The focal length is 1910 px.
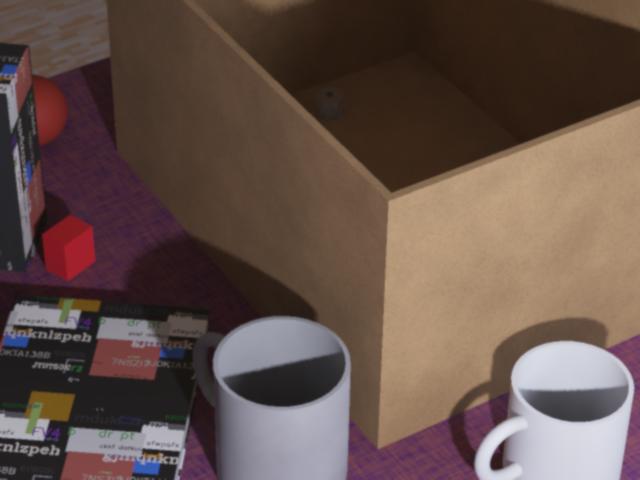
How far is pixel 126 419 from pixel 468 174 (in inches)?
11.88

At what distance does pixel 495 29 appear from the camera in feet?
5.16

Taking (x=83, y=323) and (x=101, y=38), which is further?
(x=101, y=38)

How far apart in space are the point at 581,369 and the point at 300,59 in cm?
45.1

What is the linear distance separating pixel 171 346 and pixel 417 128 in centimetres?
34.8

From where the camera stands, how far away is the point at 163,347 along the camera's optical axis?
1.38 meters

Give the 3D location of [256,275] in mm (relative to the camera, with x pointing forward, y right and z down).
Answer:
(1413, -47, 26)

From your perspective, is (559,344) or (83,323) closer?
(559,344)

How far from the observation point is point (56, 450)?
129.6 cm

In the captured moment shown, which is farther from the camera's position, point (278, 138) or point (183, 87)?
point (183, 87)

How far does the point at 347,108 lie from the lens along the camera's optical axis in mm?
1634

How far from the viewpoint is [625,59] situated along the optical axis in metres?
1.43

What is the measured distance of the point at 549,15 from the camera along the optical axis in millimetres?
1497

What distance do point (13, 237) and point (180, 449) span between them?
0.25m

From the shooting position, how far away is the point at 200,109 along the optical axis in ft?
4.60

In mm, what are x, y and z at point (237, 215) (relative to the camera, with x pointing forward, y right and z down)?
(1407, -61, -18)

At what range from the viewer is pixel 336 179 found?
1.24 m
